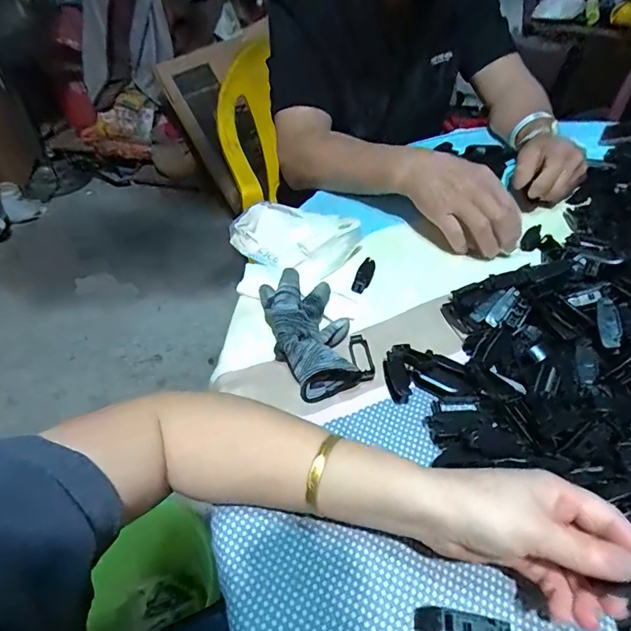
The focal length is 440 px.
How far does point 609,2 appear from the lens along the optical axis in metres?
1.669

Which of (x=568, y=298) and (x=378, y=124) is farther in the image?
(x=378, y=124)

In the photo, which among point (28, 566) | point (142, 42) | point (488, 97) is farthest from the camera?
point (142, 42)

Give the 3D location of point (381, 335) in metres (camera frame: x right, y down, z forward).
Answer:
(0.067, 0.021, 0.449)

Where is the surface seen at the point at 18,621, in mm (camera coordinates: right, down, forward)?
(-149, 154, 214)

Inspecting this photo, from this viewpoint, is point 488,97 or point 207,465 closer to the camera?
point 207,465

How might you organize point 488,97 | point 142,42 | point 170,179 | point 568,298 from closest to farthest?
point 568,298
point 488,97
point 142,42
point 170,179

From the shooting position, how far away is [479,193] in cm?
51.3

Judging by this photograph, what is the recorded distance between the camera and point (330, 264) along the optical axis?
20.75 inches

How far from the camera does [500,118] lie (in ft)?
2.729

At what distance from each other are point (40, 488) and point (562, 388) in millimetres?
385

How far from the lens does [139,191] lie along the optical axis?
8.204ft

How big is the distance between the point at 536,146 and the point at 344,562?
0.605m

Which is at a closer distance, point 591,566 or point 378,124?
point 591,566

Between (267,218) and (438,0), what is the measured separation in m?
0.543

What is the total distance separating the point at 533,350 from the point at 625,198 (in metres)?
0.354

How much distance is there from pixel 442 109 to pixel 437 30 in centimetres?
15.0

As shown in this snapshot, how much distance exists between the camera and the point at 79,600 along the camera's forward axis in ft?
0.778

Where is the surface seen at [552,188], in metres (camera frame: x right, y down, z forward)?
(0.322, -0.171, 0.612)

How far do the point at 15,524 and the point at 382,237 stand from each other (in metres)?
0.487

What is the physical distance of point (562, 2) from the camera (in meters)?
1.657

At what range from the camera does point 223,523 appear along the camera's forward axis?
31.9 centimetres

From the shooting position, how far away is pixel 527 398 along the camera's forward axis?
0.383m
